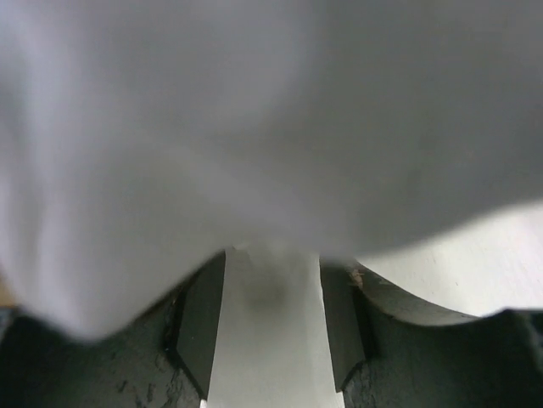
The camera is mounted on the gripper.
how much deeper in the frame is the surface at (x=233, y=243) than the surface at (x=372, y=361)
A. 13 cm B. 33 cm C. 8 cm D. 20 cm
Answer:
C. 8 cm
How far away from the viewer does the surface at (x=371, y=391) sit?
A. 10 cm B. 7 cm
Answer:
B. 7 cm
Is the surface at (x=135, y=395) less than 13 cm out from the lens?
A. No B. Yes
Answer:
B. Yes
Quick one: depth of the surface at (x=356, y=392)?
A. 17 cm B. 8 cm C. 12 cm
Answer:
B. 8 cm
